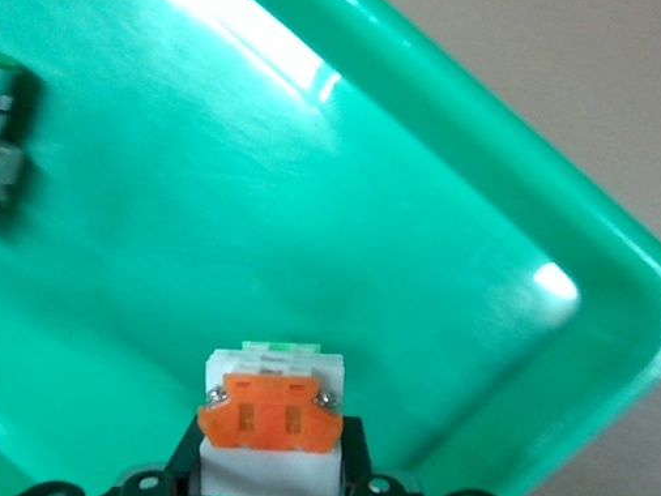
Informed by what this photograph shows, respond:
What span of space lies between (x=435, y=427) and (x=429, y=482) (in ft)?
0.07

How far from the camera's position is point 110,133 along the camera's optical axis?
18.0 cm

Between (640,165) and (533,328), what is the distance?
0.06 m

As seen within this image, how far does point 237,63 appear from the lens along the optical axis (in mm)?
172

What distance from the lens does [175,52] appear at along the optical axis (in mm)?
173

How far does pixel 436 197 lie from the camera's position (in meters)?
0.17

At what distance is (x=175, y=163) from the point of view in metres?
0.18

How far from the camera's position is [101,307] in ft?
0.63

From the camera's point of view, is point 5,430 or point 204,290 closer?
point 204,290

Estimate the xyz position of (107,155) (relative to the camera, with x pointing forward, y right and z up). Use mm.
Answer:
(182, -81, 33)

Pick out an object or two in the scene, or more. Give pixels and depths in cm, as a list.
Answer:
- white-silver switch (269, 431): 12.4 cm

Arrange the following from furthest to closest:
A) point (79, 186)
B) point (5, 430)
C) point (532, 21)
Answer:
point (5, 430)
point (79, 186)
point (532, 21)

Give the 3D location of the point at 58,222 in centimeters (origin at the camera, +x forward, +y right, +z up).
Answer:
(18.8, -10.4, 1.0)

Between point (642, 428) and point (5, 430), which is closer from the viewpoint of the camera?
point (642, 428)

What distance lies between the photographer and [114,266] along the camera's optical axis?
0.620 ft

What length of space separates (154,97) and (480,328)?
14.0 cm

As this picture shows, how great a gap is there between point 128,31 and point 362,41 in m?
0.08

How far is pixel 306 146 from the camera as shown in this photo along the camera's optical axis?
175 mm
